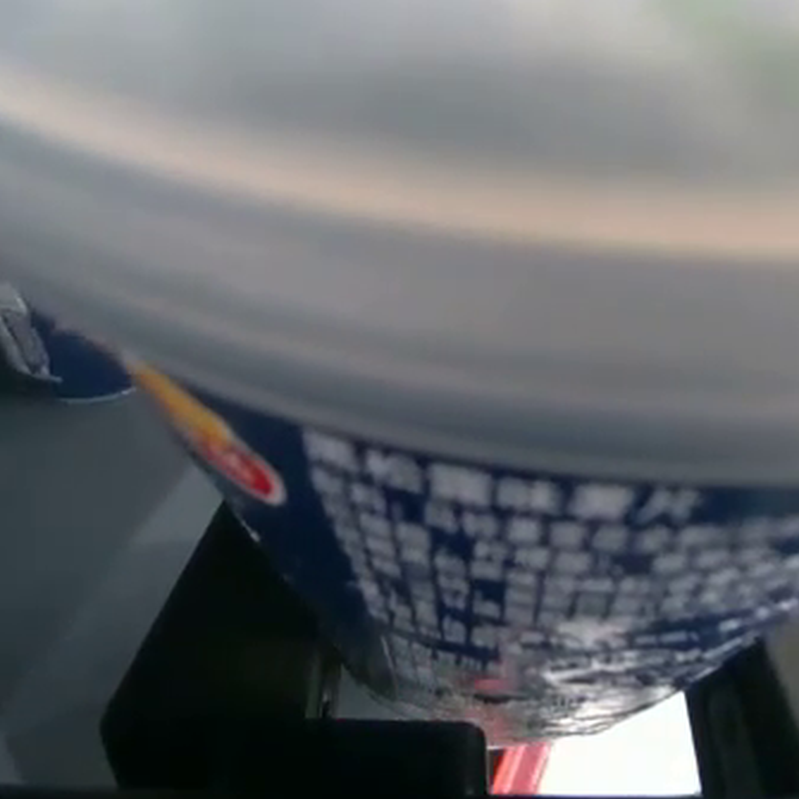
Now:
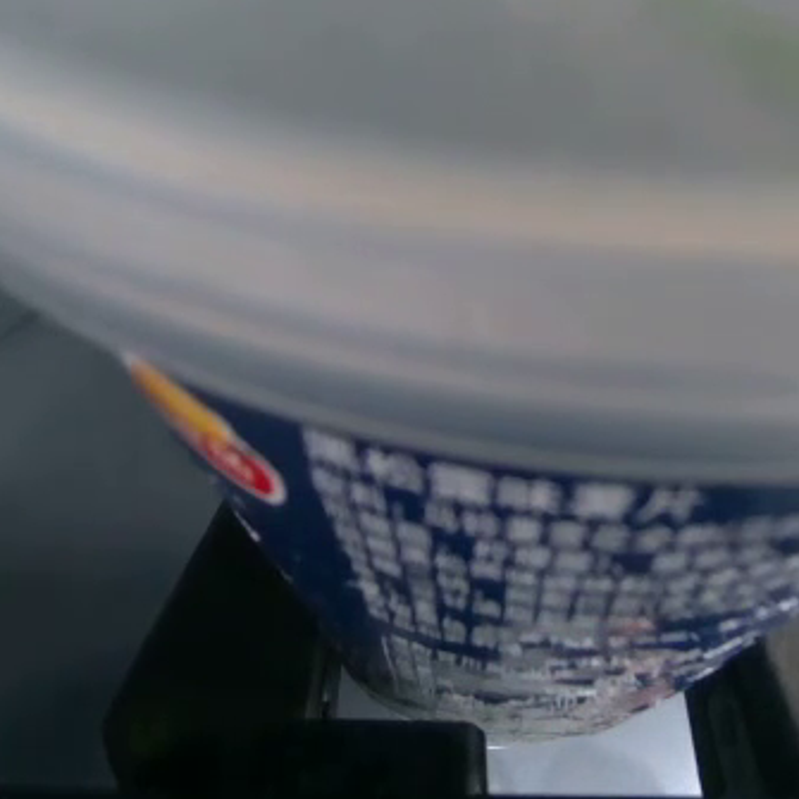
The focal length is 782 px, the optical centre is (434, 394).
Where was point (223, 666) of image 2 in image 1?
on the gripper
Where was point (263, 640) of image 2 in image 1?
on the gripper
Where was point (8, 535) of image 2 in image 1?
out of view
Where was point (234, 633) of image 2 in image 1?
on the gripper
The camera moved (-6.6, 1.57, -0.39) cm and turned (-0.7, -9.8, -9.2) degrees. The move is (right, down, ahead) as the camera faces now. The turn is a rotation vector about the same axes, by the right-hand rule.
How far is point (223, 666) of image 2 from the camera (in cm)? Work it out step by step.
In image 1: it moves with the camera, so can't triangulate
Estimated depth: about 7.5 cm
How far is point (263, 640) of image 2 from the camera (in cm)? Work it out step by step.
In image 1: it moves with the camera, so can't triangulate
Estimated depth: about 7.8 cm
